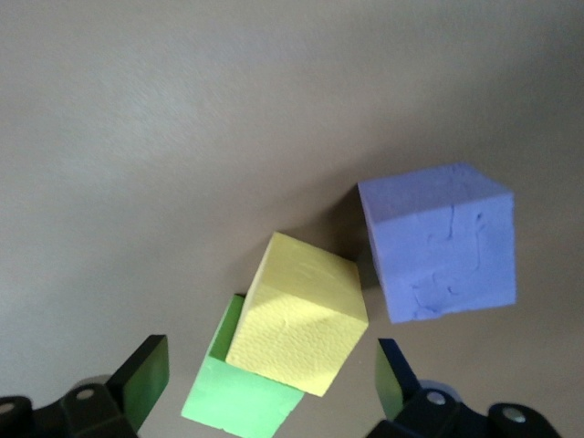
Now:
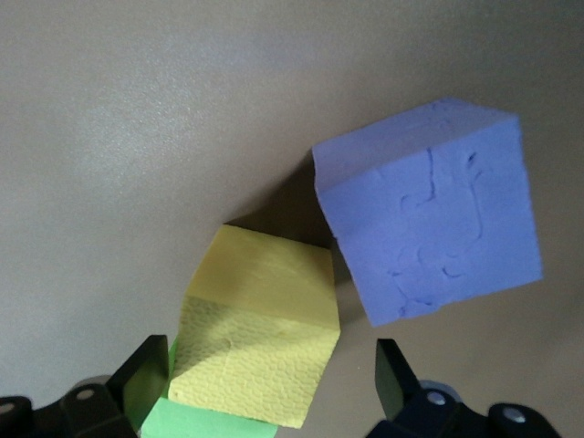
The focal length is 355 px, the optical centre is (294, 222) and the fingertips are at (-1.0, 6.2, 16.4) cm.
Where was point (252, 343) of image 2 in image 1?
[302, 325]
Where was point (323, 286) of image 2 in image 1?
[354, 290]
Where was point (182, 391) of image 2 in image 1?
[239, 356]
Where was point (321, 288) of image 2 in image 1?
[353, 291]
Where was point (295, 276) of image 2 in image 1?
[333, 280]
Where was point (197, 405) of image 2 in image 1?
[247, 369]
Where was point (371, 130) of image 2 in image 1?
[407, 179]
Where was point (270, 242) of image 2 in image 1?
[313, 251]
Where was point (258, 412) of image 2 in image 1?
[292, 380]
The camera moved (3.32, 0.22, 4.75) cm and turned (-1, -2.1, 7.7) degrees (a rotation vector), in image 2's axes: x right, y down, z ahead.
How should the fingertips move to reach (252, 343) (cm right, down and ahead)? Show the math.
Same point in image 1: (302, 325)
Lens distortion: small
With the camera's turn undone = (302, 325) rotated by (1, 2.1, -7.7) degrees = (328, 316)
Parallax in x = 328 − 252 = 76 px
Pixels from centre = 328 − 294 = 34 px
Depth = (focal length × move right − pixels from centre × move ahead) / parallax = (355 × 3.32 − 34 × 4.75) / 76 = (1178.6 − 161.5) / 76 = 1017.1 / 76 = 13.4 cm
Right of the camera = (x − centre x) × depth / focal length = (252 − 294) × 13.4 / 355 = -1.6 cm
Down from the camera = (y − centre y) × depth / focal length = (343 − 222) × 13.4 / 355 = 4.6 cm
From the fingertips = (right, down, depth) − fingertips = (-1.6, 4.6, 13.4) − (-1.0, 6.2, 16.4) = (-0.6, -1.6, -3.0) cm
Between the fingers? no
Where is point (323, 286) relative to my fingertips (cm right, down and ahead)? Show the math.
Same point in image 1: (354, 290)
Lens distortion: small
With the camera's turn undone = (354, 290) rotated by (1, 2.1, -7.7) degrees = (375, 275)
Parallax in x = 375 − 323 = 52 px
Pixels from centre = 375 − 294 = 81 px
Depth = (focal length × move right − pixels from centre × move ahead) / parallax = (355 × 3.32 − 81 × 4.75) / 52 = (1178.6 − 384.75) / 52 = 793.85 / 52 = 15.3 cm
Right of the camera = (x − centre x) × depth / focal length = (323 − 294) × 15.3 / 355 = 1.2 cm
Down from the camera = (y − centre y) × depth / focal length = (286 − 222) × 15.3 / 355 = 2.8 cm
From the fingertips = (right, down, depth) − fingertips = (1.2, 2.8, 15.3) − (-1.0, 6.2, 16.4) = (2.2, -3.4, -1.1) cm
Between the fingers? no
